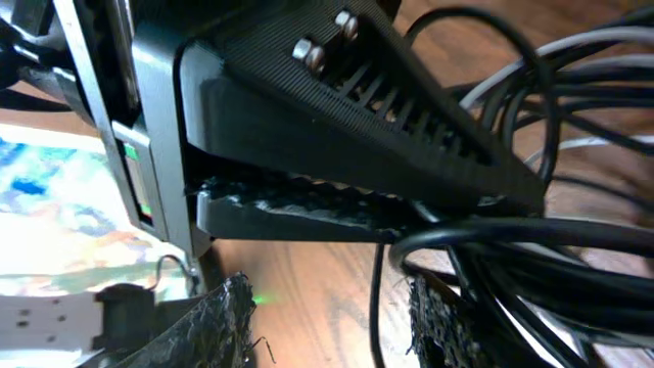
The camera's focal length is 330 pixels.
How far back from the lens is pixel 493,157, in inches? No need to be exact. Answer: roughly 3 inches
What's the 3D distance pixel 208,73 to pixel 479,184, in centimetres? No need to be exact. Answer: roughly 6 centimetres
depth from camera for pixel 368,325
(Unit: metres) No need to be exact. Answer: roughly 0.26 metres
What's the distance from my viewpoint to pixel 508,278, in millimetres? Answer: roughly 79 millimetres
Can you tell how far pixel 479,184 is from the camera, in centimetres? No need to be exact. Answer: roughly 7 centimetres
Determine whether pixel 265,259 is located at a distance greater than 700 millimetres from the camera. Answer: no
